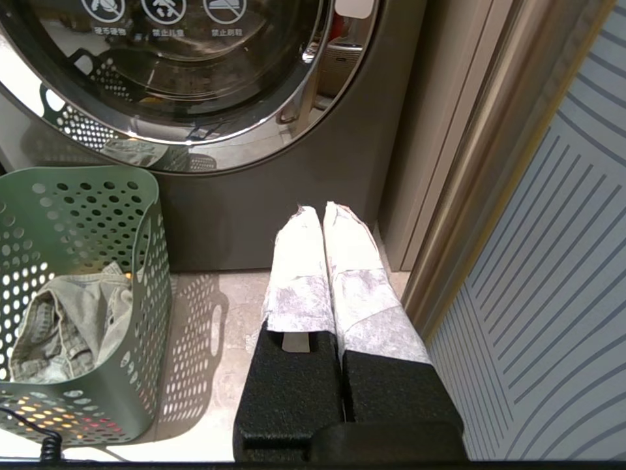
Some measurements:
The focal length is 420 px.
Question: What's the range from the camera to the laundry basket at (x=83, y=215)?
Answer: 70.3cm

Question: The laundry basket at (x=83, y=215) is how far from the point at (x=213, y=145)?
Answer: 28.5cm

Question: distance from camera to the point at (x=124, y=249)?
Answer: 76.2cm

